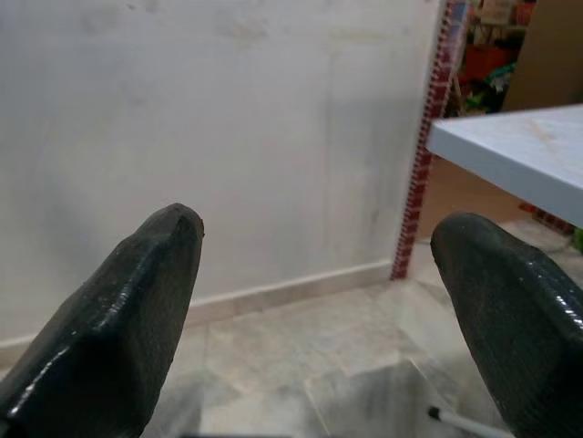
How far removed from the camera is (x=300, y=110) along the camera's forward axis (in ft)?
3.124

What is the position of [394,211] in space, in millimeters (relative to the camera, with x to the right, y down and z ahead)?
(344, -20, 1229)

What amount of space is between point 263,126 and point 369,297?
697 mm

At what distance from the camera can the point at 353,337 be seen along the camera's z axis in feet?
3.697

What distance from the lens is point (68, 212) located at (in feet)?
2.917

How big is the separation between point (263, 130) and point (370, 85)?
0.314 metres

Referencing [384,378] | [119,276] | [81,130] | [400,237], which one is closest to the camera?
[119,276]

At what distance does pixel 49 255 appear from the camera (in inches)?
36.11

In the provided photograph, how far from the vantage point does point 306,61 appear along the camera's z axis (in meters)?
0.903

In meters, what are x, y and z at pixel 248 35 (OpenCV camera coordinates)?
(-0.100, -0.419, 0.845)

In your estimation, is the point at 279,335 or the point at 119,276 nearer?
the point at 119,276

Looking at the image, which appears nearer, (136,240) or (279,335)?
(136,240)

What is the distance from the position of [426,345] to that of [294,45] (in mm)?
919

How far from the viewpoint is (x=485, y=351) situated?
0.079 metres

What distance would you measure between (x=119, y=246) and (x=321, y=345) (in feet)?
3.584

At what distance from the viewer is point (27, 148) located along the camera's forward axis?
825mm

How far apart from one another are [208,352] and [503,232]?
1098 millimetres

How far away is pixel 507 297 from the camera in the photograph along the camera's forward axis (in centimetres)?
7.0

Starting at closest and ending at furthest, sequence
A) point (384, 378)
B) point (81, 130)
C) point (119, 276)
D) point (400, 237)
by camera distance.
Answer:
point (119, 276)
point (81, 130)
point (384, 378)
point (400, 237)

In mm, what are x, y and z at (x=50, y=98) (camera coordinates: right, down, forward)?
(-531, -263, 808)

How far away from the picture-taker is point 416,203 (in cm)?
121.3

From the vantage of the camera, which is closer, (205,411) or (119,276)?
(119,276)
